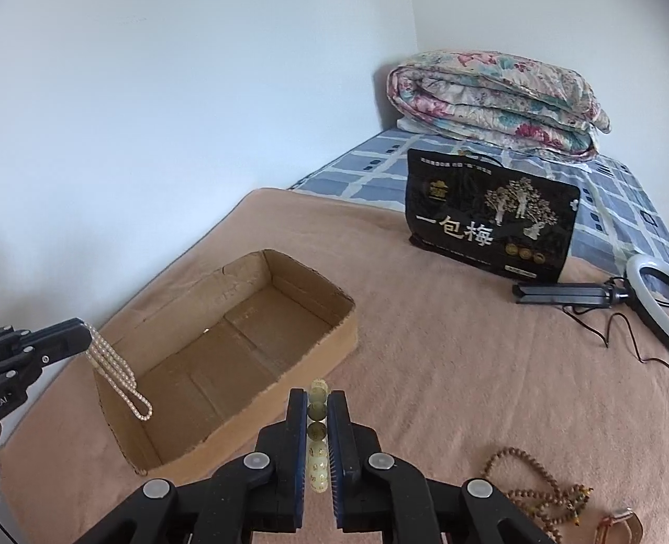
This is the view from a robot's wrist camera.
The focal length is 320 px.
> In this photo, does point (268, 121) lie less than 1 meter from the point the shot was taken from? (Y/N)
Y.
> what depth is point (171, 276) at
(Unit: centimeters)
Approximately 48.5 centimeters.
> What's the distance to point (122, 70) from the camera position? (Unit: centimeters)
Approximately 34.2 centimeters.
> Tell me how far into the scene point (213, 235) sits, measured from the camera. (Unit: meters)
Approximately 0.566 meters.
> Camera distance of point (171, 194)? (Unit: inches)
Approximately 19.6 inches.
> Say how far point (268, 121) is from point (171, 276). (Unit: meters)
Approximately 0.395 meters.
